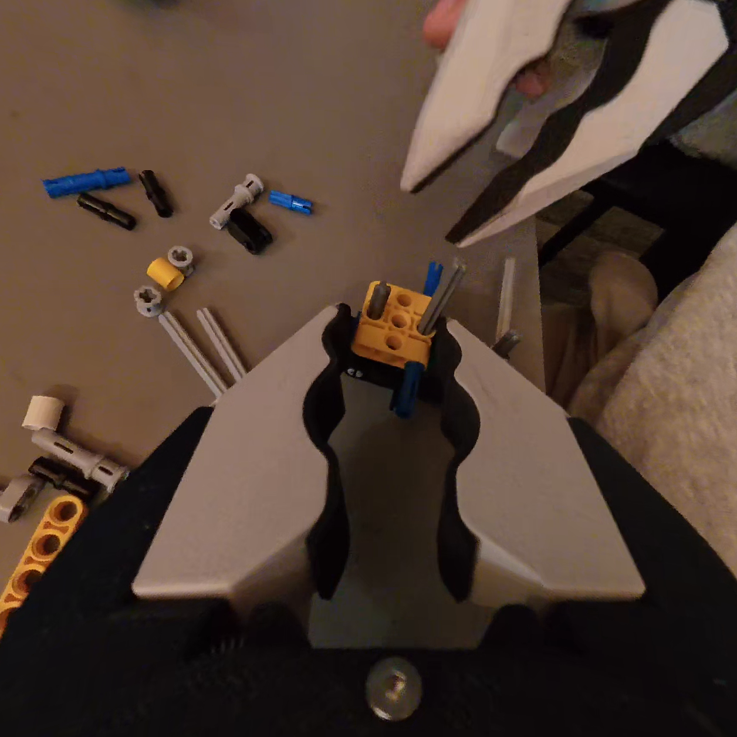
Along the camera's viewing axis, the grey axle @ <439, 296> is 12.9 cm out.
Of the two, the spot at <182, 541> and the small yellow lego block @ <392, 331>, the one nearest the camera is the spot at <182, 541>.
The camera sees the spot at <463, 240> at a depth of 14.4 cm.
